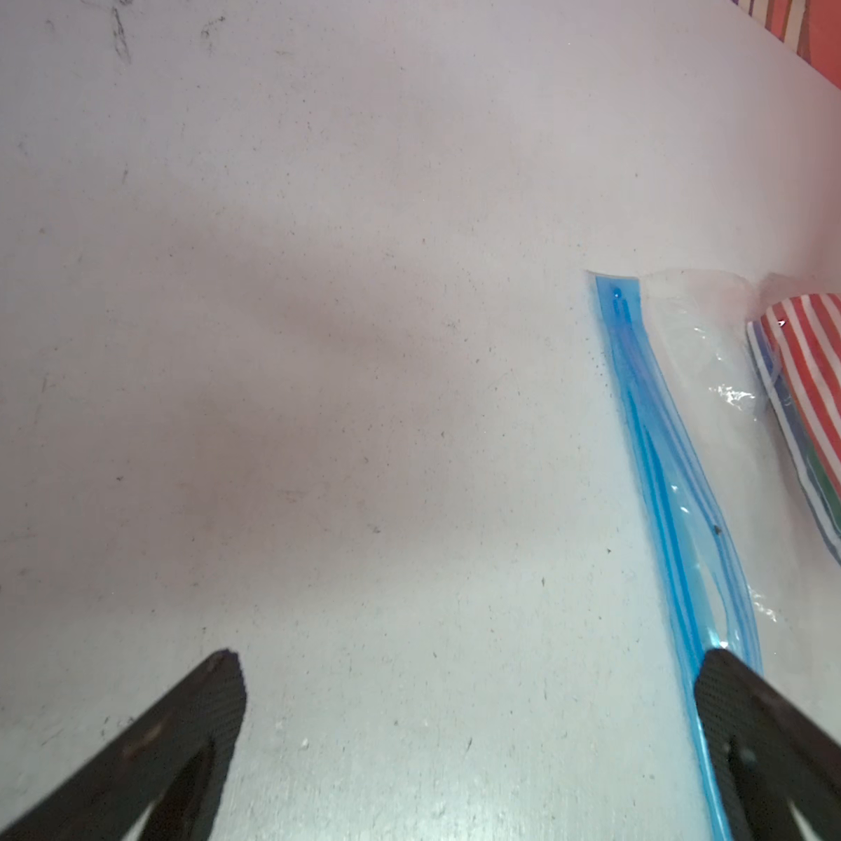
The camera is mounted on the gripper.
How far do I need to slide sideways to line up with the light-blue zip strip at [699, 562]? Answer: Something like 111 millimetres to the right.
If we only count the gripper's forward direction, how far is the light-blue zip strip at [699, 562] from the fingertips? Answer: Around 108 millimetres forward.
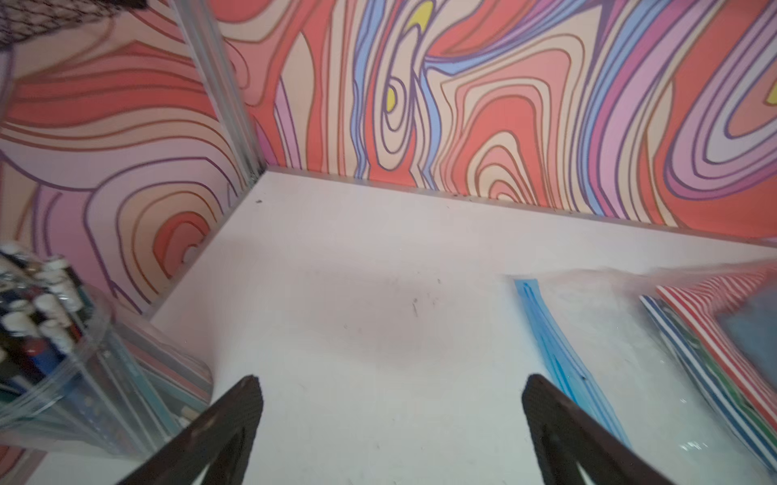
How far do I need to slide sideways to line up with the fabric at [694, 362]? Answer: Something like 326 millimetres to the right.
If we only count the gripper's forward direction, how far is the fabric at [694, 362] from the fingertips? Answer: Around 139 millimetres forward.
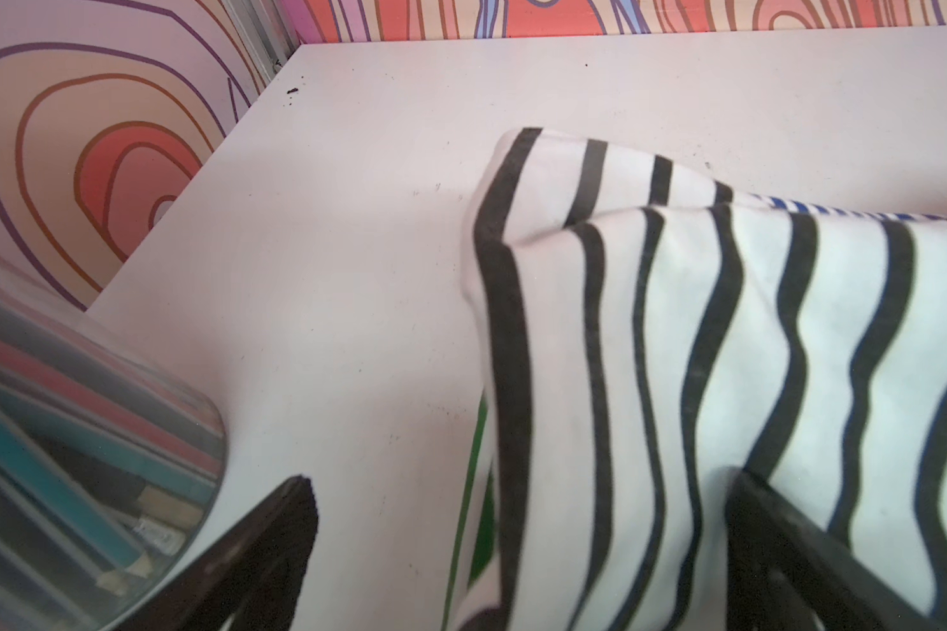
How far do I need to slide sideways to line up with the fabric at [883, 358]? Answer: Something like 75 millimetres to the right.
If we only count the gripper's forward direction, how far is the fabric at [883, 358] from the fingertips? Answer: Around 7 millimetres forward.
